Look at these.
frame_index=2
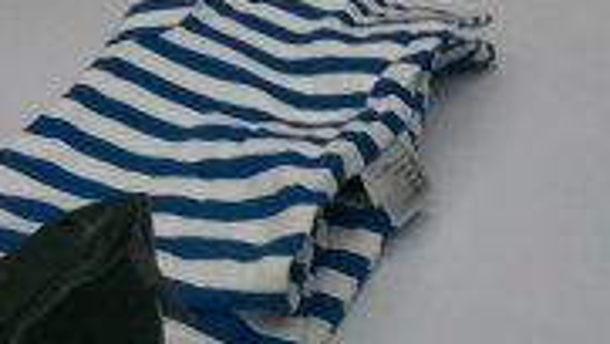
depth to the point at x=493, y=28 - 376mm.
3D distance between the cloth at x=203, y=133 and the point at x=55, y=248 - 198mm.
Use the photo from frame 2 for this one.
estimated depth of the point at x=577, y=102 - 316mm.
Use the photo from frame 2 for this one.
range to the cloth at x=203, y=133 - 277mm.
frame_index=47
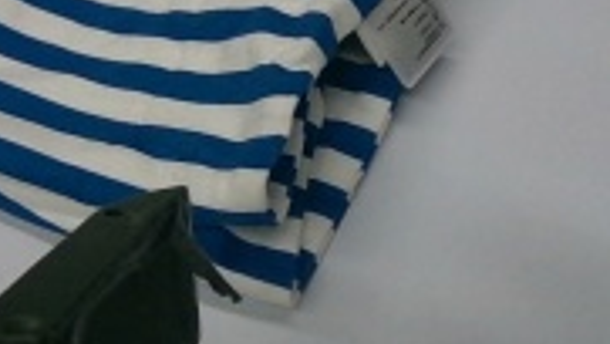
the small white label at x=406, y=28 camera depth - 197mm.
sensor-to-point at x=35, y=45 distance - 230mm.
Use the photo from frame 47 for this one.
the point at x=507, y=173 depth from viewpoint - 190mm.
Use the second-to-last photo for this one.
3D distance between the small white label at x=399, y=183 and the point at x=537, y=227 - 53mm.
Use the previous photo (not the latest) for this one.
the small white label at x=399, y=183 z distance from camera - 246mm.
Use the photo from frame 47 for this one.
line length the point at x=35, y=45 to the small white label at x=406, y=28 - 111mm.
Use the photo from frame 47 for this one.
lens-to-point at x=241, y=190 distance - 167mm.
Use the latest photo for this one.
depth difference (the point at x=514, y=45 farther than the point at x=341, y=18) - 28mm.
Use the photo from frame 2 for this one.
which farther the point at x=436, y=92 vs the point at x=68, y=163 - The point at x=436, y=92.
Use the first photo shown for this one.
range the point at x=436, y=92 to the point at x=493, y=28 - 74mm.
